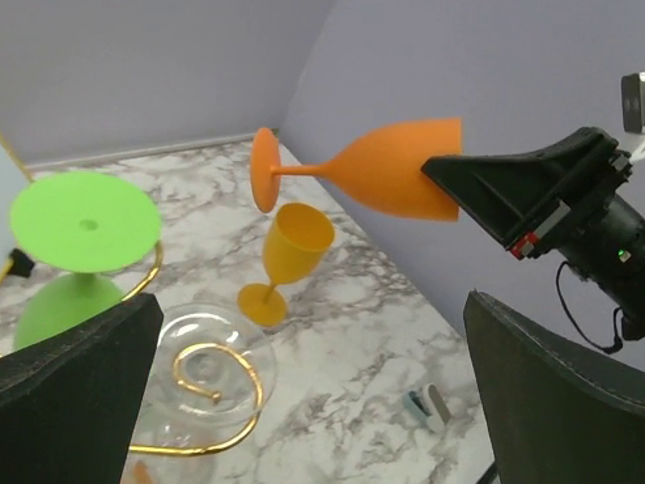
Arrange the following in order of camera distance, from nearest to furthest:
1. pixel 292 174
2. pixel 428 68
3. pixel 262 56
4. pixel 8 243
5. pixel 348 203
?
pixel 292 174 → pixel 8 243 → pixel 428 68 → pixel 262 56 → pixel 348 203

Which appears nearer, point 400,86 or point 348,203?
point 400,86

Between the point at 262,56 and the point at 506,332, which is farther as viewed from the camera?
the point at 262,56

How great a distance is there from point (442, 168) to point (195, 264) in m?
0.47

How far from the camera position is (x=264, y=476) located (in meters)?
0.58

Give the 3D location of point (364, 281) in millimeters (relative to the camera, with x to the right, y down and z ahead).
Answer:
(72, 68, 873)

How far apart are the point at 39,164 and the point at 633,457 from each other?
83.8 centimetres

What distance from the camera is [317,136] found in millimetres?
1042

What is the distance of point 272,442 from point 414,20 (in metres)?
0.67

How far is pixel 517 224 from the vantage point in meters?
0.35

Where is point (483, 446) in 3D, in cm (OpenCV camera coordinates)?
(23.3, 29.6, 73.3)

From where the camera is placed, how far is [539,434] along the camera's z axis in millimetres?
96

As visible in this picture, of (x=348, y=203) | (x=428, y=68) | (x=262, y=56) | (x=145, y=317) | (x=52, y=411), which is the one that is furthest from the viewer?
(x=348, y=203)

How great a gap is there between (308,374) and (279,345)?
0.06 metres

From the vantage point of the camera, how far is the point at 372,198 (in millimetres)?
421

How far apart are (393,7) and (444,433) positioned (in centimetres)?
67.7

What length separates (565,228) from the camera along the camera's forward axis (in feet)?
1.10

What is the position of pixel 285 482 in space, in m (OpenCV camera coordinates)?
(-0.041, 0.273, 0.583)

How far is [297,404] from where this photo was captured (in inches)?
25.89

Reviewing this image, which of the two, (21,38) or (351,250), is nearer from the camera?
(21,38)

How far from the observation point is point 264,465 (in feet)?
1.92

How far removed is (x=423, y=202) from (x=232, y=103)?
2.106ft

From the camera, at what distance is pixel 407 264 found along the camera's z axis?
3.151 feet
